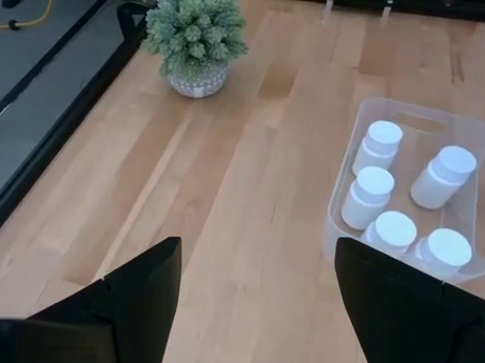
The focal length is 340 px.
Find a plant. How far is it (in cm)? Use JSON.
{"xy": [194, 26], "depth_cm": 44.7}
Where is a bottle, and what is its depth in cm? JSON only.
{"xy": [449, 168], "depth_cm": 36.0}
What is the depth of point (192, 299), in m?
0.369
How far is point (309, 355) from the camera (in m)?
0.333
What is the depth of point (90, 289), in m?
0.070
